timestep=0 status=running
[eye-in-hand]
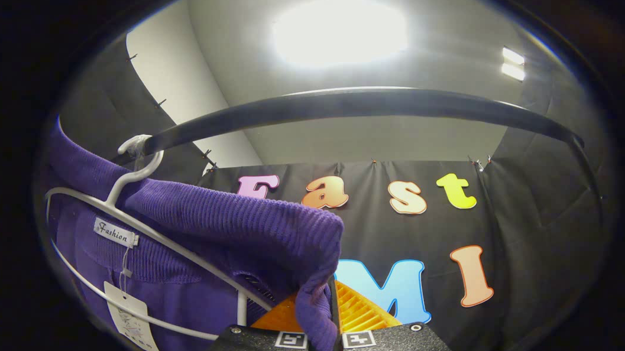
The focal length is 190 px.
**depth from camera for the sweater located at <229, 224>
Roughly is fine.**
about 0.1 m

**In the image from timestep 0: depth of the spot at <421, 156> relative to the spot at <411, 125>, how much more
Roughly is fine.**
about 0.3 m

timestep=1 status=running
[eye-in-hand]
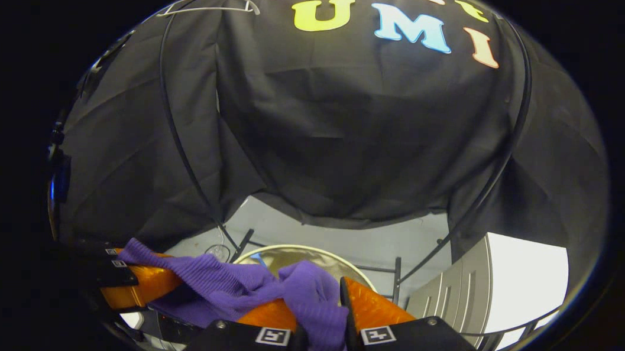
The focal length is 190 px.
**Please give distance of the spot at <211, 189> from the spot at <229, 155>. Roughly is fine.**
about 0.2 m

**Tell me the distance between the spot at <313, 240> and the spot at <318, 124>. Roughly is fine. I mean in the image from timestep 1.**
about 0.7 m

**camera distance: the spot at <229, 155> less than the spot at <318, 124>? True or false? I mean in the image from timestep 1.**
false

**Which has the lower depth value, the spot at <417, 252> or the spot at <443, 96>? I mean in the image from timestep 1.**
the spot at <443, 96>

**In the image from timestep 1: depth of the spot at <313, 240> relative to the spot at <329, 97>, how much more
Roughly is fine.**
about 0.3 m

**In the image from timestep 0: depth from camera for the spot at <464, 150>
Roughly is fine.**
about 2.1 m

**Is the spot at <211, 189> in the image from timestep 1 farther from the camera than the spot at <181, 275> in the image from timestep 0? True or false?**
true

